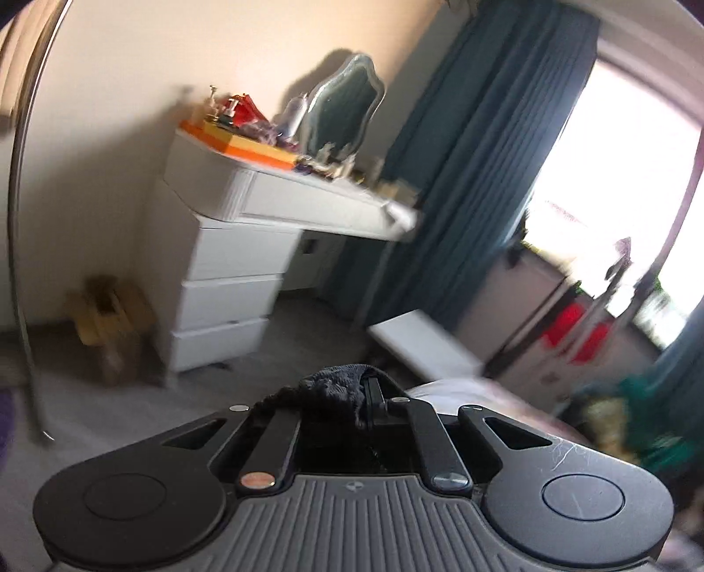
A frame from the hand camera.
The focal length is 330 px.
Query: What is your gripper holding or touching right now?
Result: A piece of dark fabric.
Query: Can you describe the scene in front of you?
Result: I see a tilted view of a room with a white vanity that has drawers, a mirror and assorted items on top. A bright window with long curtains is on the right, and a brown box sits on the grey floor to the left. My gripper is in the foreground with dark fabric by its fingers.
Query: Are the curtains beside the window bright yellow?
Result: No, they're dark blue.
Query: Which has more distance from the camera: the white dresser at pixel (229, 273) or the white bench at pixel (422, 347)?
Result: The white bench.
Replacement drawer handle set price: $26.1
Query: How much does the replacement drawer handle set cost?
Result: The replacement drawer handle set costs $26.1.
